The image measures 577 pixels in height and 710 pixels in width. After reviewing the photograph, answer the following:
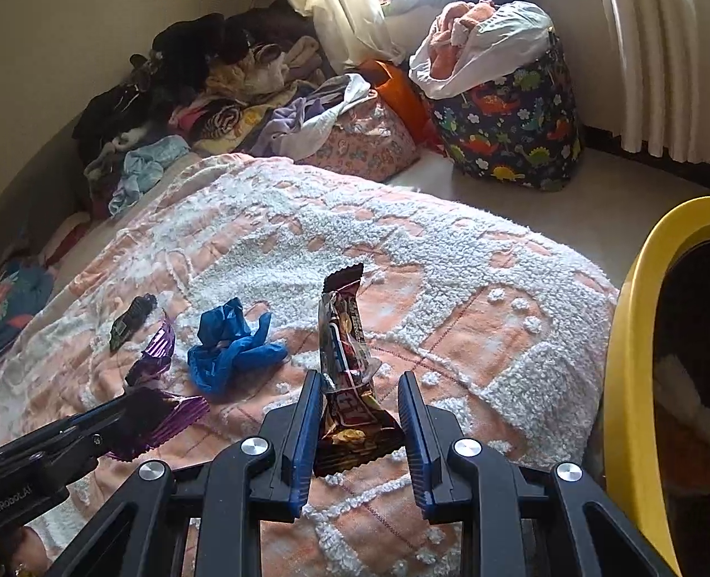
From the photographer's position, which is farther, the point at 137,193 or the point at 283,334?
the point at 137,193

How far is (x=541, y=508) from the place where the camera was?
0.195ft

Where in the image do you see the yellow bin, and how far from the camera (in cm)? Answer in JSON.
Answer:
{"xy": [636, 355], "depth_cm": 9.5}

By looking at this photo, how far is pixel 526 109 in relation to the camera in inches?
30.43

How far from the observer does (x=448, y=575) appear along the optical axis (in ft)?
0.413

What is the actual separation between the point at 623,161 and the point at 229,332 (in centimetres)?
135.4

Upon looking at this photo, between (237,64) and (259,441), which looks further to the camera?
(237,64)

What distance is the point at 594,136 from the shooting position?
36.81 inches

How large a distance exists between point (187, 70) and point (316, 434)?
1.752 metres

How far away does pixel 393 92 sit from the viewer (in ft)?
4.202

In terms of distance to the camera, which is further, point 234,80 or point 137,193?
point 234,80

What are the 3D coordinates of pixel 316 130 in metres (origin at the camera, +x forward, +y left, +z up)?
(1.152, 0.142, 0.576)

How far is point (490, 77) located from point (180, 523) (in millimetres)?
1011

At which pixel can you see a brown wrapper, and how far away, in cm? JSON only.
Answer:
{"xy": [344, 372], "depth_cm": 11.2}

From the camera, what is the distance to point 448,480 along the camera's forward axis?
6.9 centimetres

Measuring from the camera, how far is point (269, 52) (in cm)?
131.0

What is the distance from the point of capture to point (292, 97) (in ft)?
4.773

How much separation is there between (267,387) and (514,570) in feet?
0.629

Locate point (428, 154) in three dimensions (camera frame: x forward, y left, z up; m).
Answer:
(1.392, -0.320, 0.586)
